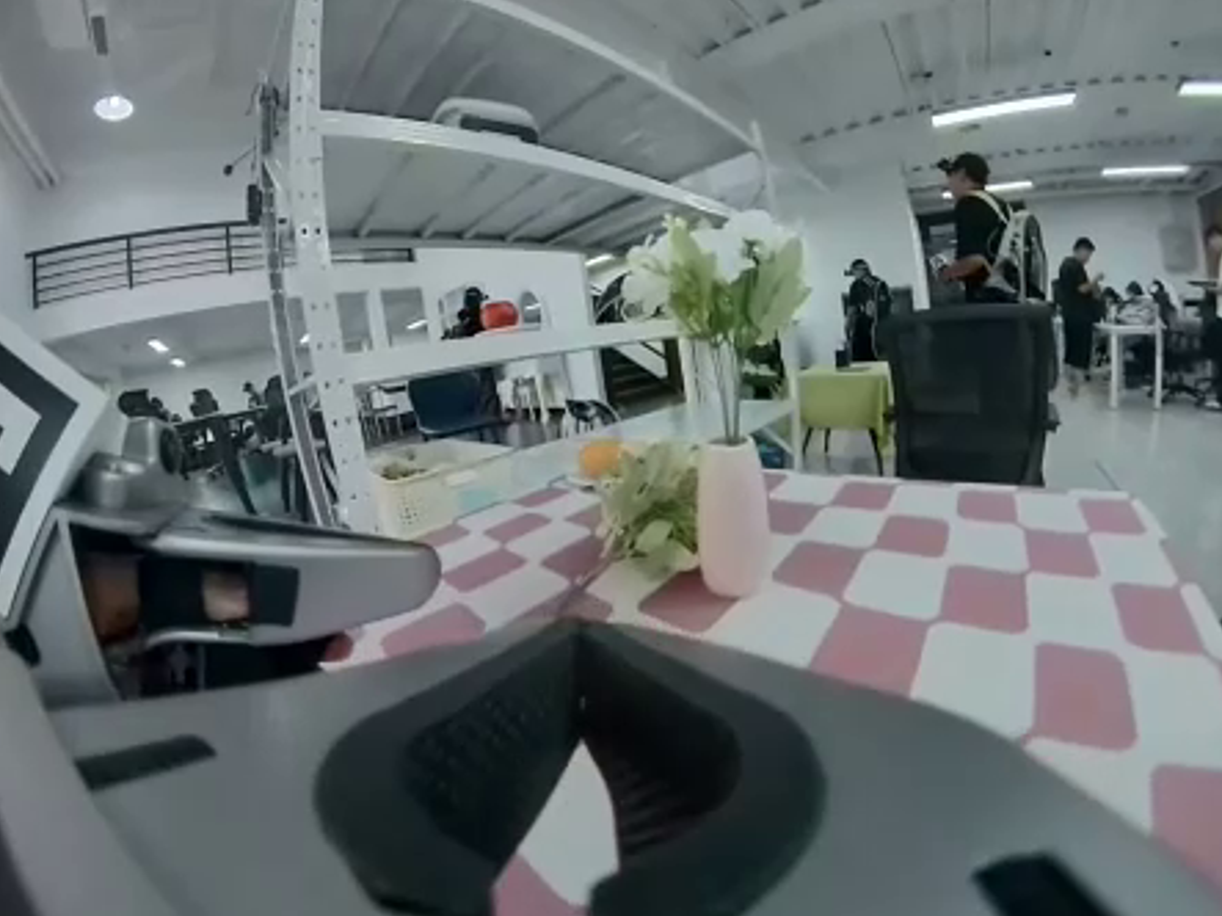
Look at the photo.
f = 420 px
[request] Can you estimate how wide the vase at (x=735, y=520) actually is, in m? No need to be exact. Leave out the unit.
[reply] 0.05
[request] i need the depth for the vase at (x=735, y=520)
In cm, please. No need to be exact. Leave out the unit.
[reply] 30
